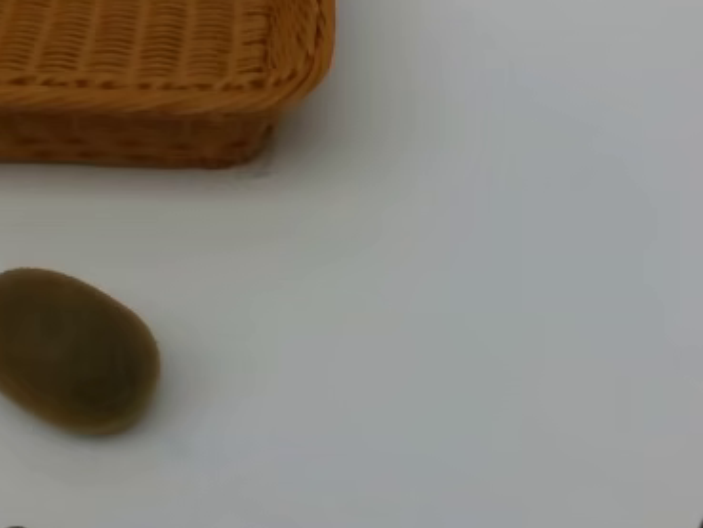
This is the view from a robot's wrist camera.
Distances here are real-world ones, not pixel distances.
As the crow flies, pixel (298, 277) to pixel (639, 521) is 17.2 cm.
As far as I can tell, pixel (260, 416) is 45.4 cm from the camera.
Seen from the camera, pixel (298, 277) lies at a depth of 50.6 cm.
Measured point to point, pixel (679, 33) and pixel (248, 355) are 31.9 cm apart.
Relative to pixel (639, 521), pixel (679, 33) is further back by 20.8 cm.
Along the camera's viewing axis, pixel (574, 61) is 62.1 cm out.
